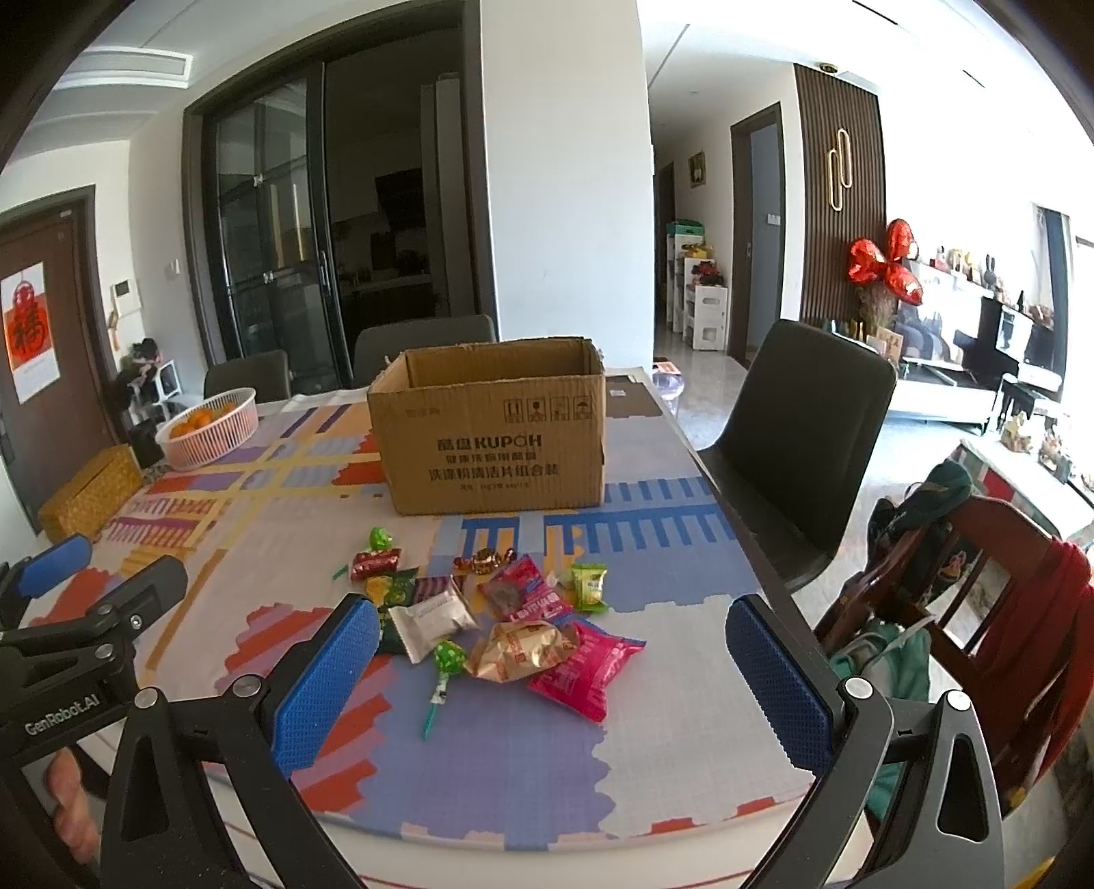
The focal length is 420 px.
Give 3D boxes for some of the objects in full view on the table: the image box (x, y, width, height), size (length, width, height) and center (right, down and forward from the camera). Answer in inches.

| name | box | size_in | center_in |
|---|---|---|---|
| pink snack packet | [529, 620, 116, 104] | [2.4, 2.1, 1.6] | [1.1, 5.8, 10.1] |
| gold candy wrapper | [464, 621, 114, 62] | [3.0, 1.7, 1.8] | [-0.8, 5.8, 10.1] |
| yellow-green candy packet | [572, 563, 36, 50] | [1.4, 1.0, 0.7] | [1.4, 4.7, 13.1] |

